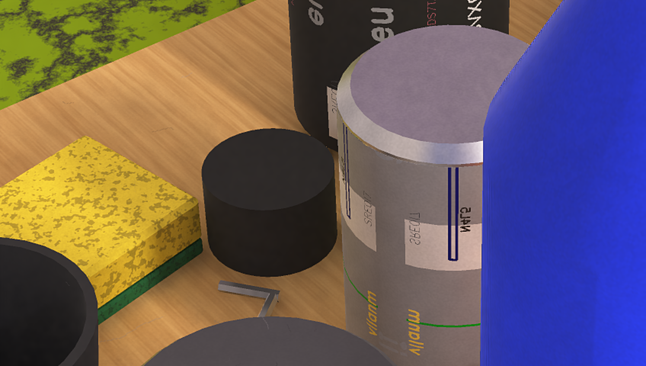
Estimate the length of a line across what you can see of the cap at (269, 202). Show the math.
True size ≈ 5.4 cm
Edges: (265, 129), (273, 276)
Apparent size = √((273 − 265)² + (276 − 129)²) = 147 px
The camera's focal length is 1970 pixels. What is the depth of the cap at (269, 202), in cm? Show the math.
Distance = focal length × true size ÷ apparent size = 1970 × 5.4 ÷ 147 = 72.4 cm
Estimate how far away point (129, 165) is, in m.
0.694
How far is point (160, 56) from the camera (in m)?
0.791
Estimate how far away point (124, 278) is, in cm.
66.5
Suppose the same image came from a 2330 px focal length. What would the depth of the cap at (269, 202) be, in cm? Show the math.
Distance = focal length × true size ÷ apparent size = 2330 × 5.4 ÷ 147 = 85.6 cm
